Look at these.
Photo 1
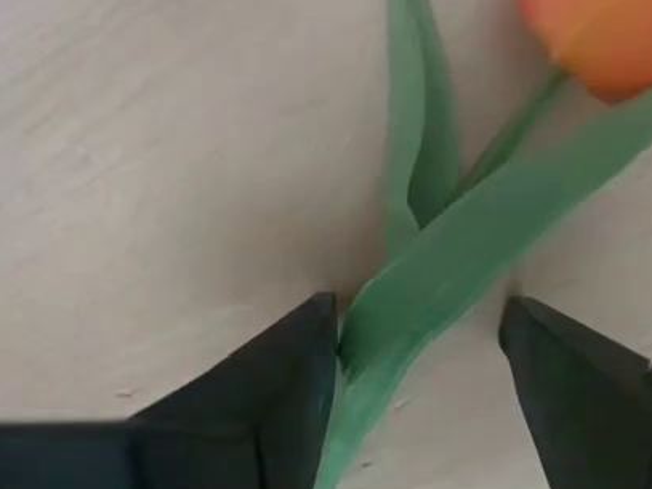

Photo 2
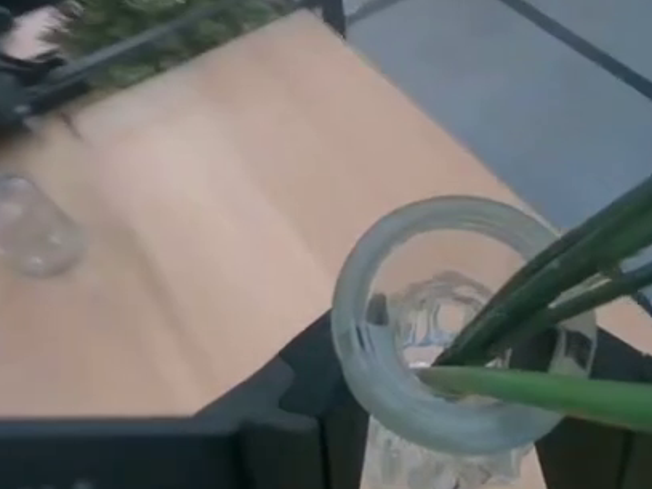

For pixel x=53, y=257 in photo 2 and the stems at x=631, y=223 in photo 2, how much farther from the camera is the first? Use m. 0.424
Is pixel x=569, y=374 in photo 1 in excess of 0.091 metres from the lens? No
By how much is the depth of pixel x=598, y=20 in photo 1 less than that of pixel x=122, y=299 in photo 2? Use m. 0.392
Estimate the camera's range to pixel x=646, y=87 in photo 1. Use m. 0.082
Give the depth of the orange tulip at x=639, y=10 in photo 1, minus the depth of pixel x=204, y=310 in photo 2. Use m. -0.220
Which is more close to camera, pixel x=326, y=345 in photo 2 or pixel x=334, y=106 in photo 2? pixel x=326, y=345 in photo 2
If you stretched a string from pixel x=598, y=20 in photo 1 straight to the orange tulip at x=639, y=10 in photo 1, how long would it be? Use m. 0.006
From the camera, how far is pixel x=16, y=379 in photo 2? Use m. 0.440
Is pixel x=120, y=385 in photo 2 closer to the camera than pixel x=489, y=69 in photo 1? No
